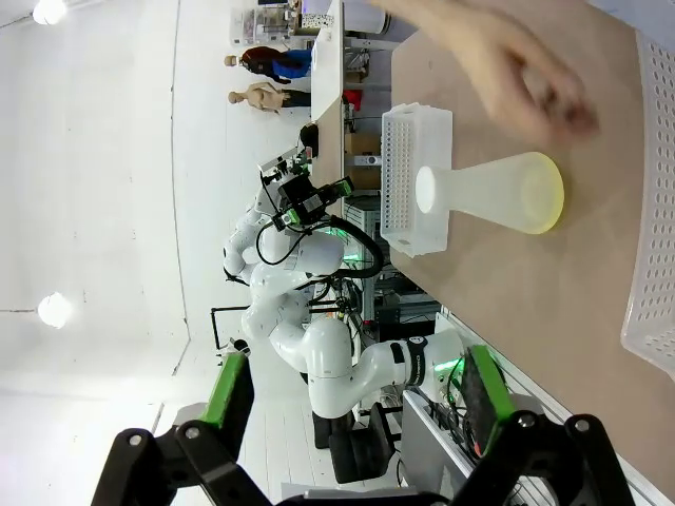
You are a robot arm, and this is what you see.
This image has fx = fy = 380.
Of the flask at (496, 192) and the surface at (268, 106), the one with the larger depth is the surface at (268, 106).
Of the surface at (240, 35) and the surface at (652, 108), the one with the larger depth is the surface at (240, 35).
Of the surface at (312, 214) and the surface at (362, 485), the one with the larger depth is the surface at (362, 485).
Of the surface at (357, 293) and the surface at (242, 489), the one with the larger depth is the surface at (357, 293).
